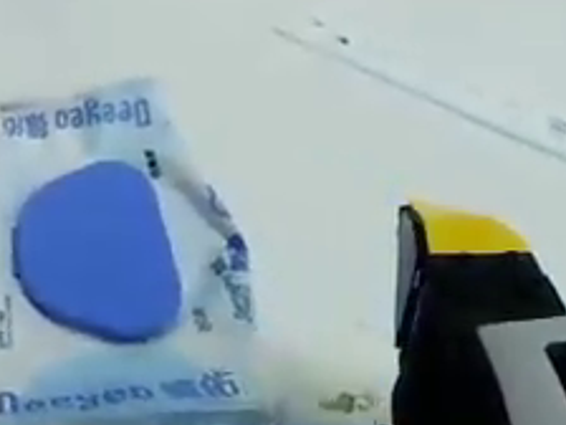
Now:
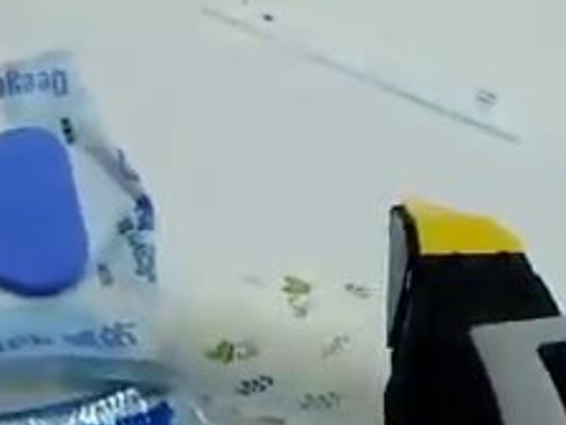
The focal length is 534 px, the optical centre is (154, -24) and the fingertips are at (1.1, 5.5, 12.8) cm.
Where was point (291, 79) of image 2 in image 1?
[371, 106]
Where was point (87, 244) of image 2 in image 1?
[179, 286]
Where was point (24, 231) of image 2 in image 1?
[112, 273]
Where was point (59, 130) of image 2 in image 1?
[143, 163]
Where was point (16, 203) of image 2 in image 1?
[102, 243]
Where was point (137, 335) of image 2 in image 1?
[239, 383]
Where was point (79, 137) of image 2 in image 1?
[164, 171]
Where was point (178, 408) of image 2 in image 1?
out of view
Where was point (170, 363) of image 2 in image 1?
[276, 412]
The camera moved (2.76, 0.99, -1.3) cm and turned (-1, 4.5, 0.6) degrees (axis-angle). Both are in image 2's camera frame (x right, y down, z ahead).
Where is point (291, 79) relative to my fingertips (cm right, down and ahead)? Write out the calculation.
Match in image 1: (371, 106)
Lens distortion: too large to triangulate
Depth ≈ 36.8 cm
Right of the camera ≈ 9.8 cm
Down from the camera ≈ 7.4 cm
Offset = (right, down, depth) - fingertips = (9.8, 7.4, 36.8) - (1.1, 5.5, 12.8) = (8.7, 1.9, 24.0) cm
Is that point where the fingertips would close? no
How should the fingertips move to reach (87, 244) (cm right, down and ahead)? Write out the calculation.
Match in image 1: (179, 286)
Lens distortion: too large to triangulate
Depth ≈ 22.4 cm
Right of the camera ≈ -3.1 cm
Down from the camera ≈ 12.4 cm
Offset = (right, down, depth) - fingertips = (-3.1, 12.4, 22.4) - (1.1, 5.5, 12.8) = (-4.2, 6.9, 9.6) cm
Is that point where the fingertips would close? no
